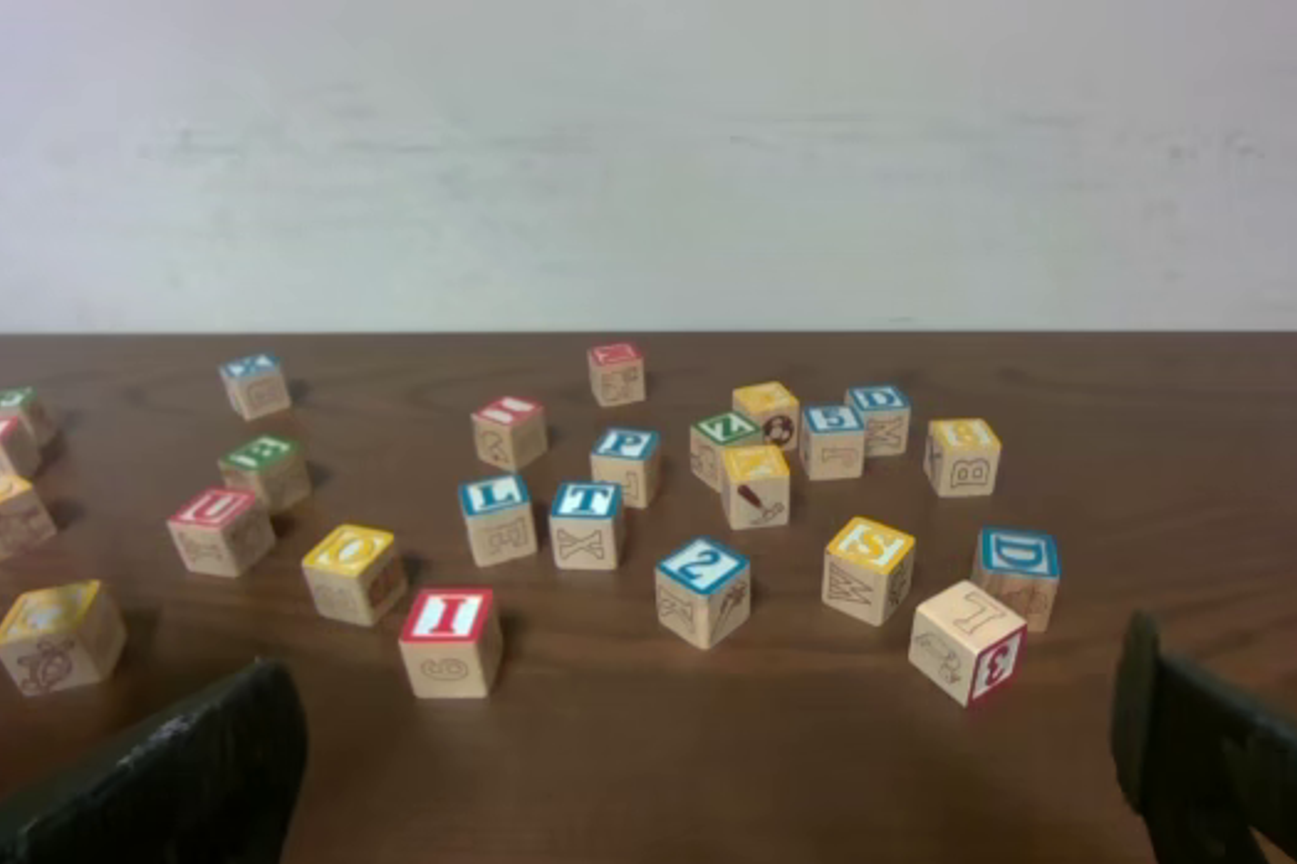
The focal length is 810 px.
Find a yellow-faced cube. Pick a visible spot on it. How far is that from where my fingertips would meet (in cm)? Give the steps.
Where the fingertips would meet: at (700, 736), depth ≈ 9.5 cm
Yellow-faced cube: at (58, 639), depth ≈ 31.0 cm
Forward = object depth - fingertip depth = 31.0 - 9.5 = 21.5 cm
Right of the fingertips ≈ -25.1 cm
Down from the fingertips ≈ 4.3 cm
Straight-line distance = √(forward² + right² + down²) = √(21.5² + (-25.1)² + 4.3²) = 33.3 cm
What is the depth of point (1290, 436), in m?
0.480
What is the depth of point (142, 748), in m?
0.072
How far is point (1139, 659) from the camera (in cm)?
9.2
